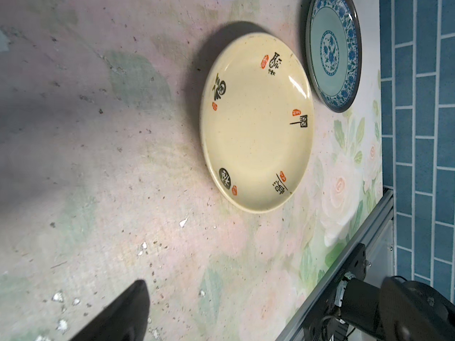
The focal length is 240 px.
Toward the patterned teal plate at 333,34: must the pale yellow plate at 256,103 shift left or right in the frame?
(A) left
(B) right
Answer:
B
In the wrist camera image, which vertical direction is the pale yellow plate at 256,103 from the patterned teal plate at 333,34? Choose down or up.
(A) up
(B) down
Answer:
B
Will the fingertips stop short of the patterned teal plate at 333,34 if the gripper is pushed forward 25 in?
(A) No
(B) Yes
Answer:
A
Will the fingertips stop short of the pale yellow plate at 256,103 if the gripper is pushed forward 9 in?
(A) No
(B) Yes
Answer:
A
